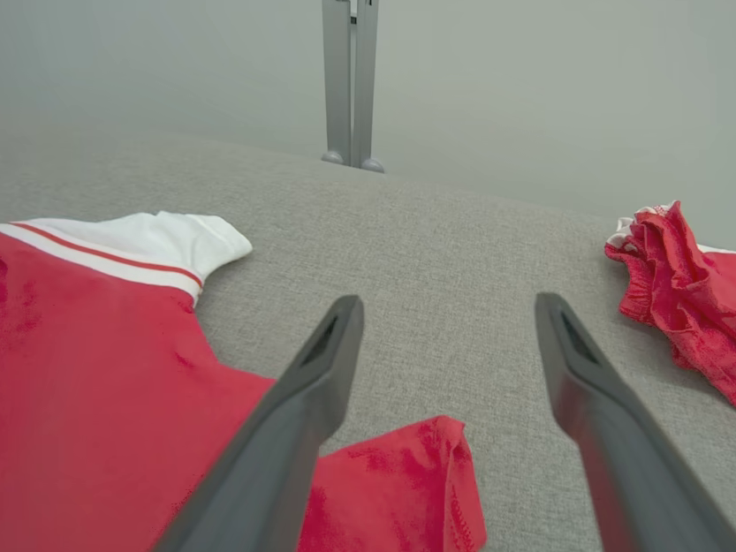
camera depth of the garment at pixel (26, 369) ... 21 centimetres
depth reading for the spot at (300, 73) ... 69 centimetres
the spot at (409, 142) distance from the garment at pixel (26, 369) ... 60 centimetres
